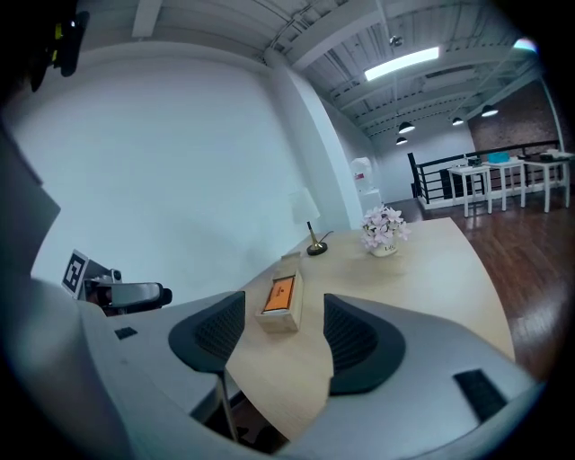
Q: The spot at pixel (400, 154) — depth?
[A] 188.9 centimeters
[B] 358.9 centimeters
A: B
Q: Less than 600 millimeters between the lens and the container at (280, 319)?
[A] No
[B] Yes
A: B
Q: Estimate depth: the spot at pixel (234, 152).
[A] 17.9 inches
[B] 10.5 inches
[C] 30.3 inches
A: C
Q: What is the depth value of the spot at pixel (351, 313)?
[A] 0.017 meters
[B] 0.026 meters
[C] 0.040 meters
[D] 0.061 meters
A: D
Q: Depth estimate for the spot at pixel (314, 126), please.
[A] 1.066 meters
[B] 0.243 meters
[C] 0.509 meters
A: A
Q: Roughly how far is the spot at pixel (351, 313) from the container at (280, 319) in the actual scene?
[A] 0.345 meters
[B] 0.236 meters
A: A
